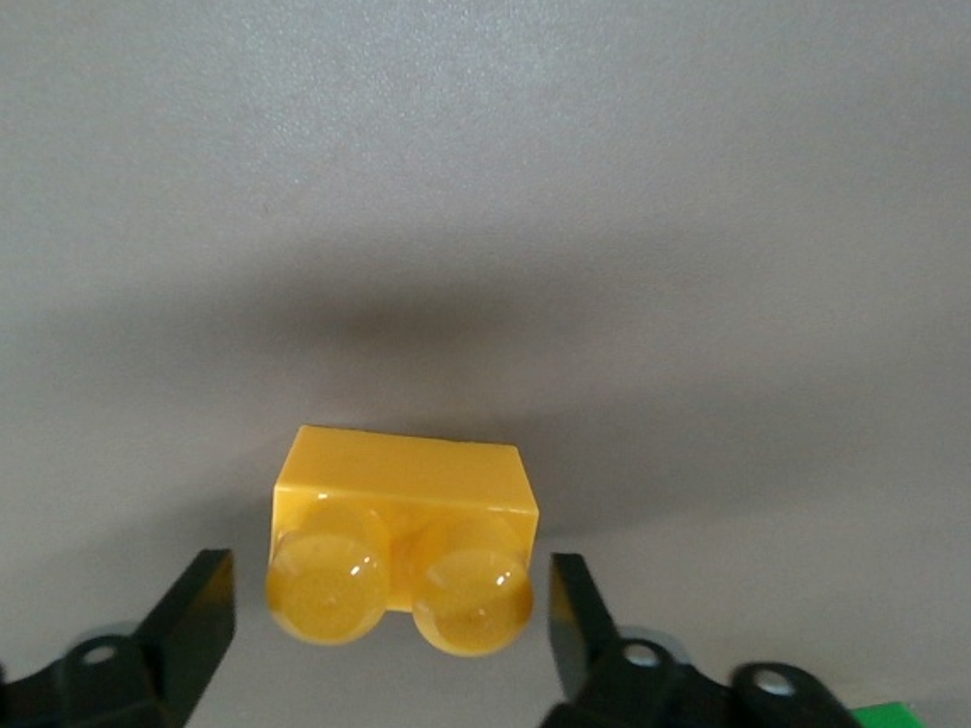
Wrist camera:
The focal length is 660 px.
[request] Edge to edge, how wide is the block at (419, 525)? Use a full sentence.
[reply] The true width of the block at (419, 525) is 60 millimeters.
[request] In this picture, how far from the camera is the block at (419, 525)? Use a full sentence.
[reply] The distance from the camera to the block at (419, 525) is 151 millimeters.
